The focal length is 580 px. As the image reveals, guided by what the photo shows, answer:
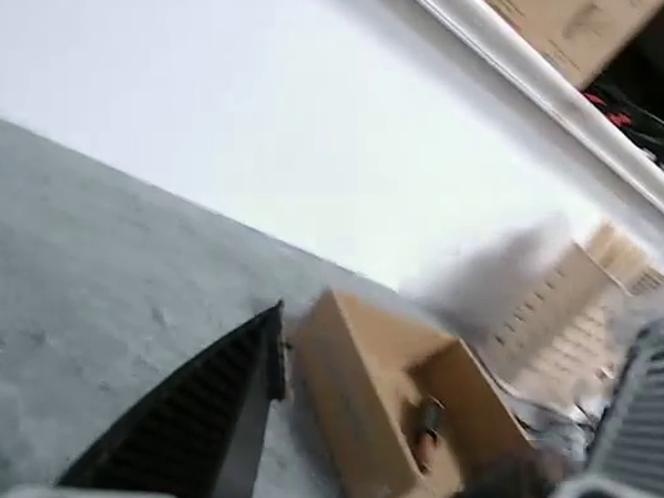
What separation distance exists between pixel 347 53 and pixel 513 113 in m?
0.176

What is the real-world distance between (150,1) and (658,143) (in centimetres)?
56.1

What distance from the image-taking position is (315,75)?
0.453 m

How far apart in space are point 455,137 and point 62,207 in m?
0.338

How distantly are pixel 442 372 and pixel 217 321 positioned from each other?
201 millimetres

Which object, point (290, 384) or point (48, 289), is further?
point (290, 384)

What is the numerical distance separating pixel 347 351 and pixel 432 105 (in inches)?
9.79

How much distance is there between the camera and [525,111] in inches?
21.09

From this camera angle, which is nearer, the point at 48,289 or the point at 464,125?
the point at 48,289

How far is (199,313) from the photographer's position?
36.6cm

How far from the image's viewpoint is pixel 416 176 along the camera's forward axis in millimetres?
544

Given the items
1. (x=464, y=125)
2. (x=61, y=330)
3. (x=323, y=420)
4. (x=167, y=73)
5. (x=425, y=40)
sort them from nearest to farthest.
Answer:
(x=61, y=330)
(x=323, y=420)
(x=167, y=73)
(x=425, y=40)
(x=464, y=125)

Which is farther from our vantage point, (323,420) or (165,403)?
(323,420)

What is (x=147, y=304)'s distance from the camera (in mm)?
339

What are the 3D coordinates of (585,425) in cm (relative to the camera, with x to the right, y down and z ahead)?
(22.8, 15.9, 53.7)

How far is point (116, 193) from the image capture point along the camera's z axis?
412 millimetres

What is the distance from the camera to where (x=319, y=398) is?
14.25 inches

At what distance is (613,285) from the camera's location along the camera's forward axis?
0.528 meters

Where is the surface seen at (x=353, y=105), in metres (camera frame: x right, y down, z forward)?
(0.018, -0.119, 0.480)

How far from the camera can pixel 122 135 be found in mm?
433

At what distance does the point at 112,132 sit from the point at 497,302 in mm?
467

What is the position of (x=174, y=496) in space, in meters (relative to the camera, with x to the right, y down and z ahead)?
(-0.022, 0.034, 0.081)

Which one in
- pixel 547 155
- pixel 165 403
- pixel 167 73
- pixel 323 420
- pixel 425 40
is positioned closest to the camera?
pixel 165 403
